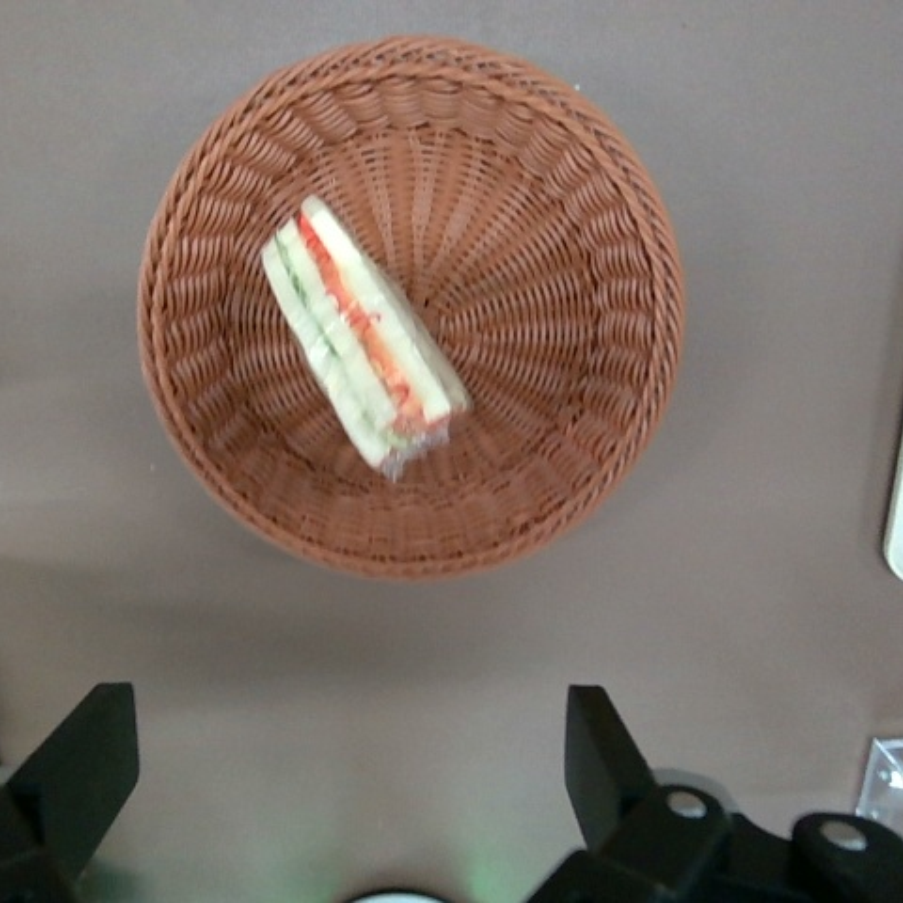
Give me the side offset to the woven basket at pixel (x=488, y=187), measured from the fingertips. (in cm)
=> right 5.6 centimetres
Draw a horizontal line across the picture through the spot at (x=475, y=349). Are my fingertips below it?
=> yes
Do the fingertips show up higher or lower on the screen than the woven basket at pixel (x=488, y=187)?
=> lower
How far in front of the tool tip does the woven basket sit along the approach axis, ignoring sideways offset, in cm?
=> 26.6 centimetres
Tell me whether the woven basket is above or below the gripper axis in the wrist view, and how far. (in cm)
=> up 16.1 centimetres
